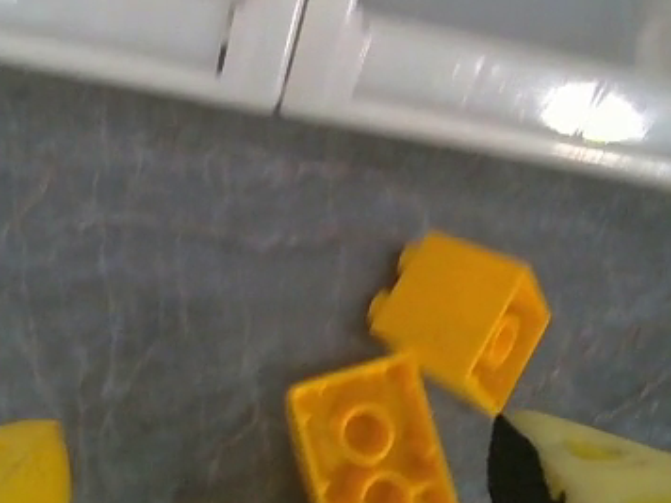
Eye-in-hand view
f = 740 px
Comparing how far point (x=511, y=292) and point (x=587, y=21) are from the camera, the farther is point (x=587, y=21).
Checking point (x=291, y=16) against point (x=477, y=409), the one with less depth is point (x=291, y=16).
Of the two, point (x=555, y=194) and point (x=502, y=300), the farther is point (x=555, y=194).
The z-distance from the camera to point (x=221, y=302) is 20.0 centimeters.
distance from point (x=587, y=21) to point (x=291, y=16) is roughly 11.5 centimeters
Measured in 3D, the distance from point (x=511, y=292) to point (x=555, y=194) is 5.4 centimeters.
